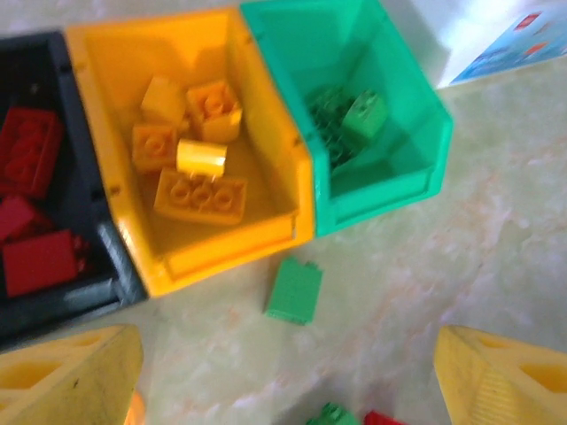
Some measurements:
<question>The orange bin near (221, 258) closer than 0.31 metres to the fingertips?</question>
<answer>yes</answer>
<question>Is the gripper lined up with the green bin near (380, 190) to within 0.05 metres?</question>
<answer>no</answer>
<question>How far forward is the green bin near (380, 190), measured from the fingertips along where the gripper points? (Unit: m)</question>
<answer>0.174</answer>
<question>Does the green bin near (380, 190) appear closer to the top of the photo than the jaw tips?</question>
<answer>yes</answer>
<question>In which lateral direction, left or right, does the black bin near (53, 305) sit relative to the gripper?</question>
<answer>left</answer>
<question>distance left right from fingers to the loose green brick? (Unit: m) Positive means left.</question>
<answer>-0.004</answer>
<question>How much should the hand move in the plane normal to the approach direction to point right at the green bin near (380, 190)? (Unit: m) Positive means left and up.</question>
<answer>-0.070, -0.043</answer>
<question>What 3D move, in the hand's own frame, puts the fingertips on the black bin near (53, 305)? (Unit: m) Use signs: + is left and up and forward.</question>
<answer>0.137, -0.074, 0.078</answer>
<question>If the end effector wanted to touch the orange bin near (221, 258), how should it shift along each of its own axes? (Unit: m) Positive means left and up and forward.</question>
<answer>0.045, -0.069, 0.120</answer>
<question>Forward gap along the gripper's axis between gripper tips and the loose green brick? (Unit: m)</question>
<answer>0.117</answer>
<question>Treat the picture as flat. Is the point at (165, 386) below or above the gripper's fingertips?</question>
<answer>below</answer>
